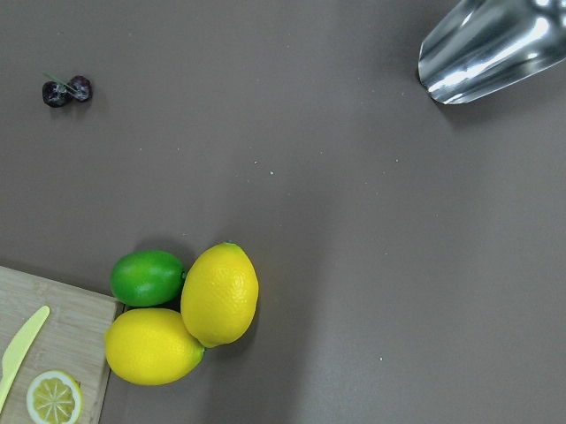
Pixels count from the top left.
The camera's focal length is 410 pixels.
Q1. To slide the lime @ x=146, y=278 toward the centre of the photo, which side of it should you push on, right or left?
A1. left

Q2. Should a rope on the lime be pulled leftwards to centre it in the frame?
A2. no

